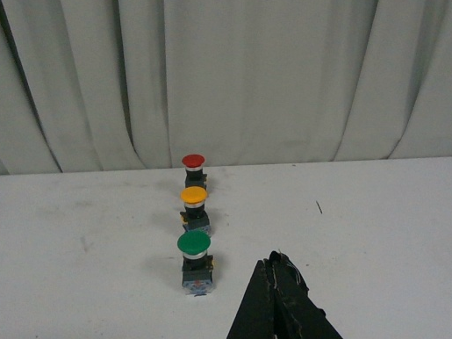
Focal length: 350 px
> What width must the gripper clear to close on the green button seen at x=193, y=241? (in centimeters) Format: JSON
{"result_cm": 3.7}
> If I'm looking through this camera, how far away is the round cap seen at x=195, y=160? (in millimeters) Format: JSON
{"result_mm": 580}
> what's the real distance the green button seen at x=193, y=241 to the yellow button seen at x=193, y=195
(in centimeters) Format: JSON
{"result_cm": 10.1}
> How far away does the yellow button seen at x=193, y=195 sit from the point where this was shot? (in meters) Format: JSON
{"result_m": 0.488}
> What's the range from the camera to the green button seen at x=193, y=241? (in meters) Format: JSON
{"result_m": 0.402}
